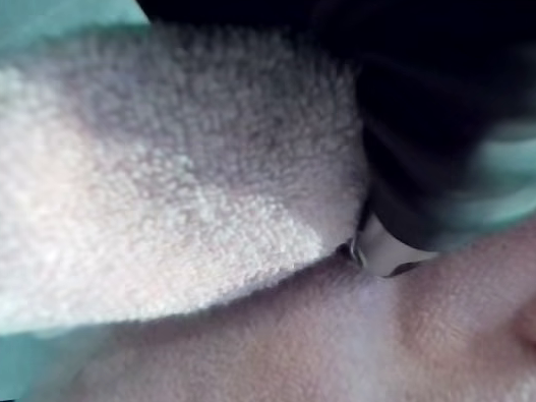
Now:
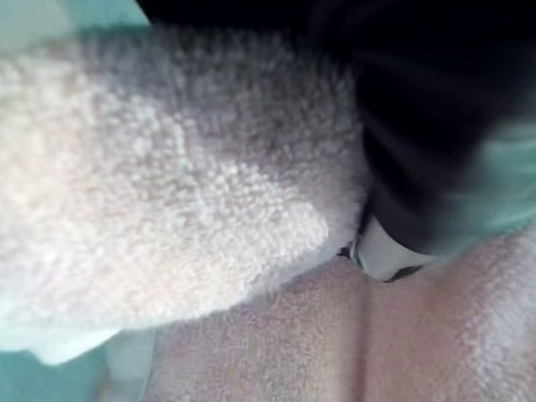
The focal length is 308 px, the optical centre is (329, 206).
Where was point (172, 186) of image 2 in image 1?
moved
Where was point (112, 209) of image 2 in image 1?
moved
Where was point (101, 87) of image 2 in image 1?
moved
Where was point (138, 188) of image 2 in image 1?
moved
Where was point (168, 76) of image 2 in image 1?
moved
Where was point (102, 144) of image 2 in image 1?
moved
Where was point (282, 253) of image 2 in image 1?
moved
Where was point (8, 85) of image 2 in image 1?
moved
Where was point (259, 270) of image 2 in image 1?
moved
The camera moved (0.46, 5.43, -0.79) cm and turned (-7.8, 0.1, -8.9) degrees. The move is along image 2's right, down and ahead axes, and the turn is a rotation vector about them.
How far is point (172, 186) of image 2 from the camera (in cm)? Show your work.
Match in image 1: it moved, so can't triangulate
Depth ≈ 7.2 cm
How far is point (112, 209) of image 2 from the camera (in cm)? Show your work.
Match in image 1: it moved, so can't triangulate
Depth ≈ 7.0 cm
